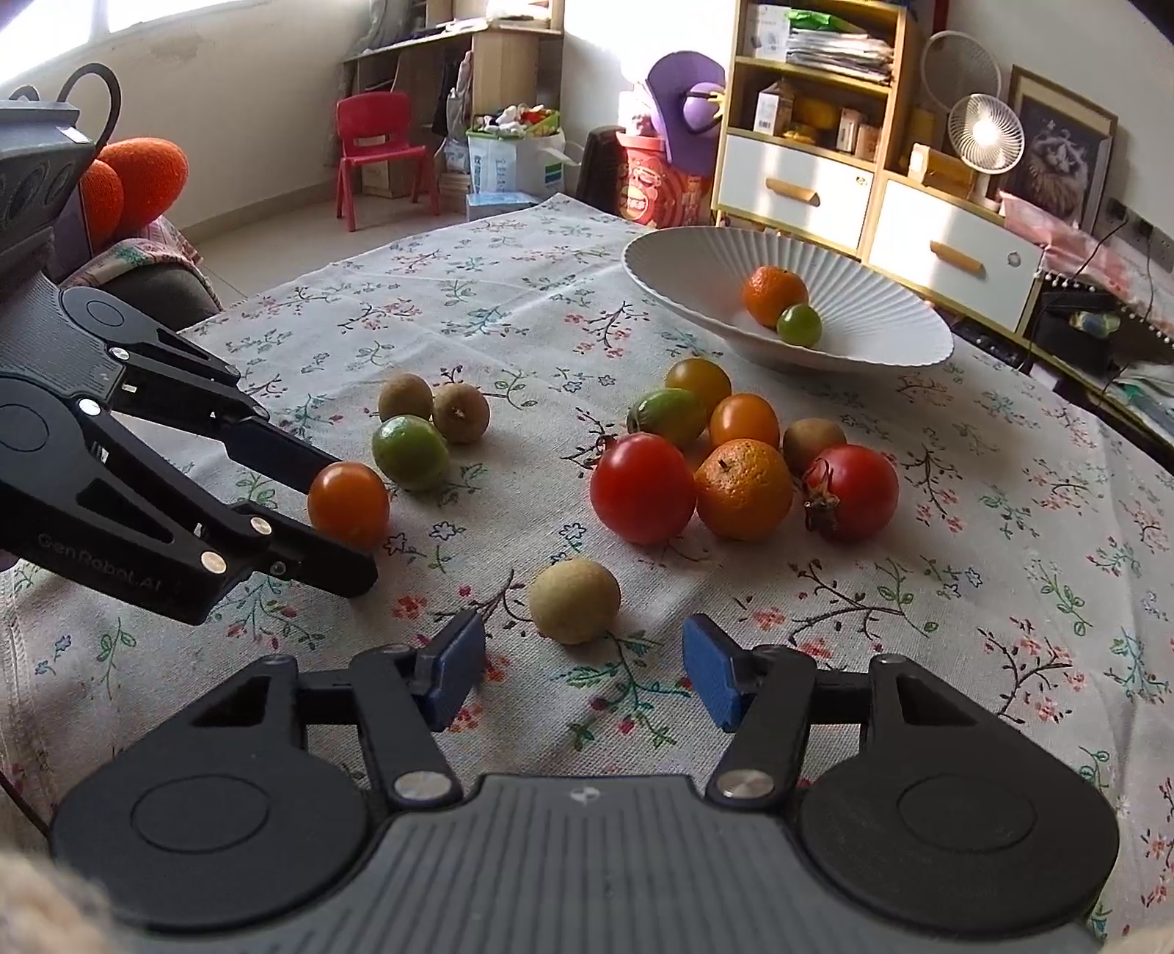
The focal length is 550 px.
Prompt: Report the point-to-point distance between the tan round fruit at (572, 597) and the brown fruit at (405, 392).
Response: around 12.4 centimeters

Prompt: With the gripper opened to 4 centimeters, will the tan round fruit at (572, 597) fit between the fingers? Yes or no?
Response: yes

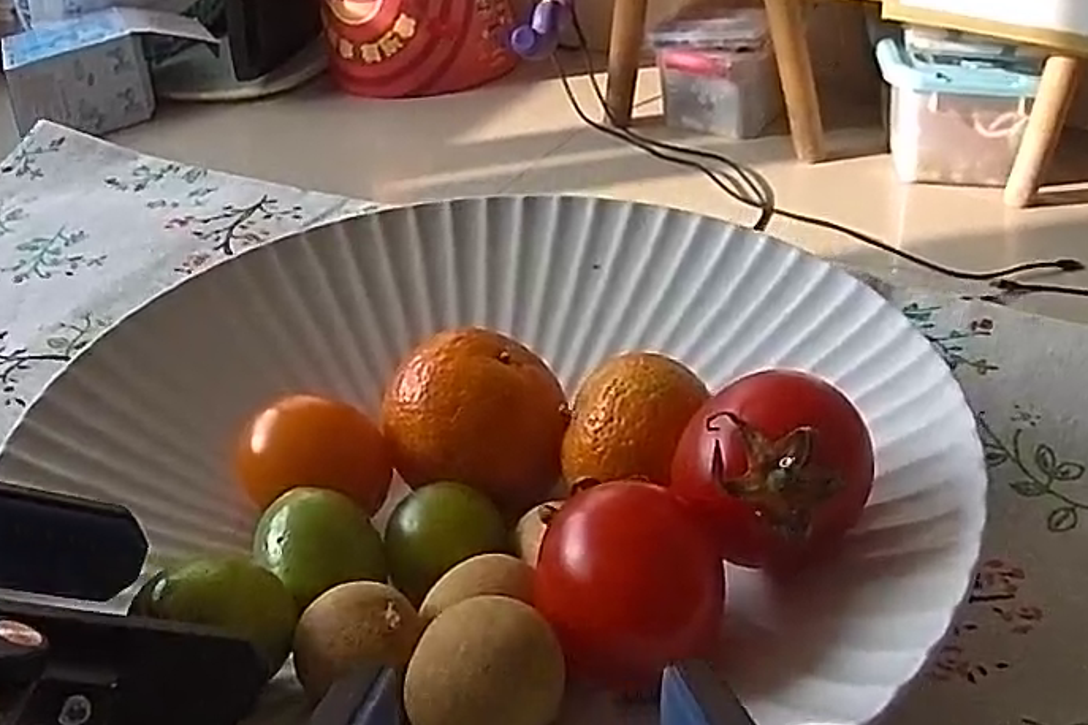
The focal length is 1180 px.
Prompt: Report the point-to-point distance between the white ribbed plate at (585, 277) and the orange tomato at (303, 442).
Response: around 9.3 centimeters

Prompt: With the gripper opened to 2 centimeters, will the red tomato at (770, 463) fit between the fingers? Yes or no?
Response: no

